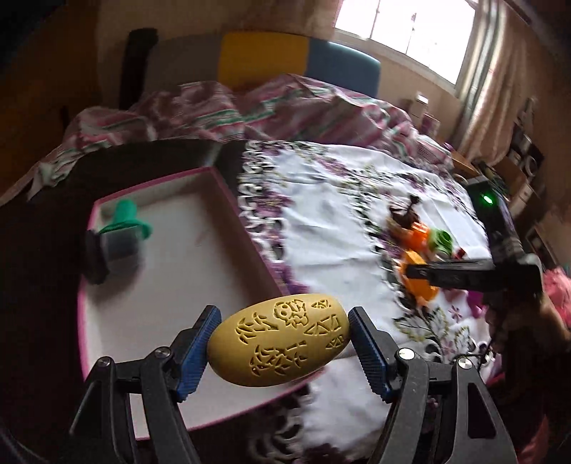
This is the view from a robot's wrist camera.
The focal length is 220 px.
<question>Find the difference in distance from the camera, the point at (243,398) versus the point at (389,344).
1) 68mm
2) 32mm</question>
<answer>1) 68mm</answer>
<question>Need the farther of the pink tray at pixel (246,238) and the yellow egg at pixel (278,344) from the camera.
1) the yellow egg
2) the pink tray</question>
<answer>2) the pink tray</answer>
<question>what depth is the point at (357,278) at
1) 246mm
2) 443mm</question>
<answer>1) 246mm</answer>
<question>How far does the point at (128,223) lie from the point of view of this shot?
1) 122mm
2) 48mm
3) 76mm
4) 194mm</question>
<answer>4) 194mm</answer>
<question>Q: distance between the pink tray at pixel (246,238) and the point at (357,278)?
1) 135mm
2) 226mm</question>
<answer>1) 135mm</answer>
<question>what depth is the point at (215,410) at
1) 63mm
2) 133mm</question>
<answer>2) 133mm</answer>
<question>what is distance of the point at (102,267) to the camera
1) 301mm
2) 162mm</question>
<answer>2) 162mm</answer>
